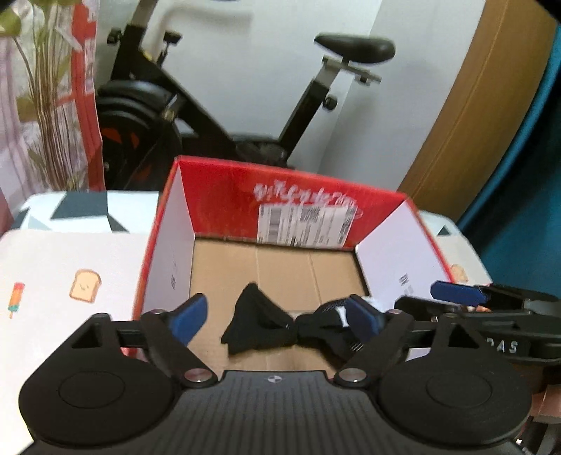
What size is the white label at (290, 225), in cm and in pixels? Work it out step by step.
Real size ≈ 12.9 cm
Edge pixels: (258, 224), (350, 227)
Size in the image = √((350 − 258)² + (227 − 224)²) = 92 px
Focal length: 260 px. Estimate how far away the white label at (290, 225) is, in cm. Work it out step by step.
Depth = focal length × real size / size in the image = 260 × 12.9 / 92 = 36.5 cm
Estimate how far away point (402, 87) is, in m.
0.677
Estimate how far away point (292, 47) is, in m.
0.816
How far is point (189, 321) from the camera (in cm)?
11.5
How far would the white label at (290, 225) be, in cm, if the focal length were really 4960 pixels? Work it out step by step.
Depth = focal length × real size / size in the image = 4960 × 12.9 / 92 = 695.5 cm
